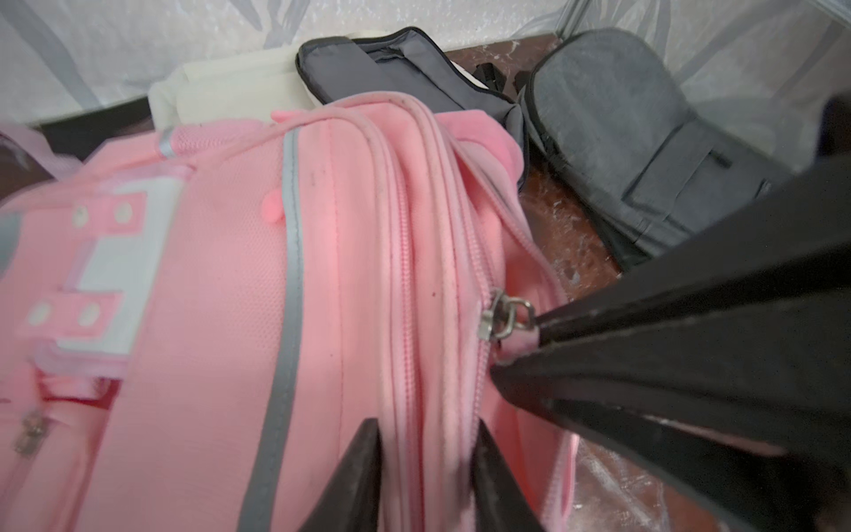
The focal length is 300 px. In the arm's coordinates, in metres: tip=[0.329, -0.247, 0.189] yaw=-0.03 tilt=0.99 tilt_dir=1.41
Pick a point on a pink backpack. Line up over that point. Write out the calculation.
Pink backpack: at (252, 285)
Where the gripper would land: (423, 433)
Offset right in the image ≈ -0.072 m
Offset up in the image ≈ 0.054 m
Image right, in the arm's axes = (cos(yaw), sin(yaw)) = (cos(-0.03), sin(-0.03)) = (1.000, -0.030)
Image up, in the arm's axes = (-sin(yaw), cos(yaw)) = (0.030, 1.000)
Move = offset right · image right + offset up · image up = -0.072 · (1.000, -0.030) + 0.054 · (0.030, 1.000) = (-0.070, 0.056) m
Goal = tip + move = (0.329, -0.247) + (-0.070, 0.056) = (0.259, -0.191) m
Distance to move = √((-0.070)² + 0.056²) = 0.090 m
Lined up before moving (within 0.02 m)? 0.090 ≥ 0.02, so no
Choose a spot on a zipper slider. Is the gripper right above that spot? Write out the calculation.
Zipper slider: at (497, 324)
Where the gripper would land: (423, 433)
Offset right in the image ≈ 0.012 m
Offset up in the image ≈ 0.022 m
Image right, in the arm's axes = (cos(yaw), sin(yaw)) = (cos(-0.03), sin(-0.03)) = (1.000, -0.030)
Image up, in the arm's axes = (-sin(yaw), cos(yaw)) = (0.030, 1.000)
Move = offset right · image right + offset up · image up = 0.012 · (1.000, -0.030) + 0.022 · (0.030, 1.000) = (0.013, 0.022) m
Goal = tip + move = (0.329, -0.247) + (0.013, 0.022) = (0.342, -0.225) m
Distance to move = √(0.013² + 0.022²) = 0.026 m
Lined up (within 0.02 m)? 0.026 ≥ 0.02, so no
